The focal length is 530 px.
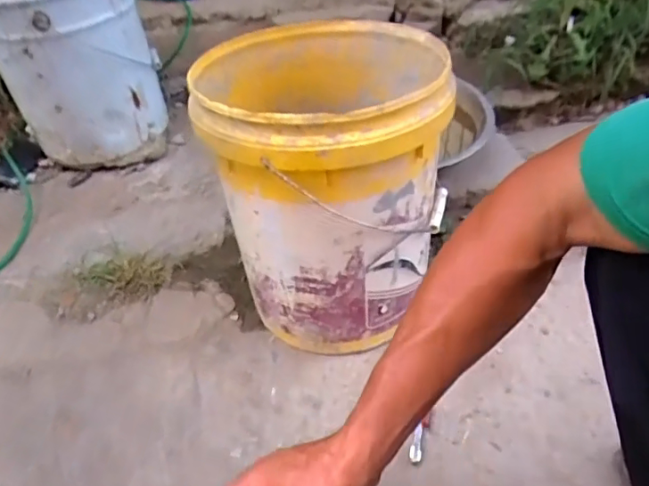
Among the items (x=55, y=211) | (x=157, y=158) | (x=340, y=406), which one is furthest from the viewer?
(x=157, y=158)

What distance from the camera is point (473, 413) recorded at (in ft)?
2.212

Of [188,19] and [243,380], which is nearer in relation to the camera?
[243,380]

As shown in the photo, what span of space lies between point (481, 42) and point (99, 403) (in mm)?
1258

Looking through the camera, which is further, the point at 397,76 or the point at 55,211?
the point at 55,211

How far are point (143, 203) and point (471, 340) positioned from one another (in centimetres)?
80.6

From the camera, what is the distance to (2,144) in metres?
1.165

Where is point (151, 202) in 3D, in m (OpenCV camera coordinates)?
(-0.338, -0.079, 1.042)

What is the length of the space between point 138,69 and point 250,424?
73.5cm

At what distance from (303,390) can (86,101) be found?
0.721m

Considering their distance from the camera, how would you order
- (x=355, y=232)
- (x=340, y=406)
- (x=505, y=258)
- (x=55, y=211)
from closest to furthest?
(x=505, y=258)
(x=355, y=232)
(x=340, y=406)
(x=55, y=211)

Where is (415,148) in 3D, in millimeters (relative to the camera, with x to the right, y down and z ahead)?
(96, -99, 554)

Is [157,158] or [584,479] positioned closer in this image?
[584,479]

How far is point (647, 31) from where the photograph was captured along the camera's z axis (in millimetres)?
1325

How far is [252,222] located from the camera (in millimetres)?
645

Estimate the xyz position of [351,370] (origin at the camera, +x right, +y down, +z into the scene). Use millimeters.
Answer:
(38, 179, 746)

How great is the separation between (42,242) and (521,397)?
0.811 m

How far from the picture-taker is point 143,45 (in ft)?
3.560

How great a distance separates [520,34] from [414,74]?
2.897 ft

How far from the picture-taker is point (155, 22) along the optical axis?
1.379 m

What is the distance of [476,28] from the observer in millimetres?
1372

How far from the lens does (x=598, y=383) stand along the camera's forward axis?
70.9 cm

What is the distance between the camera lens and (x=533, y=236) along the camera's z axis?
36.6 cm
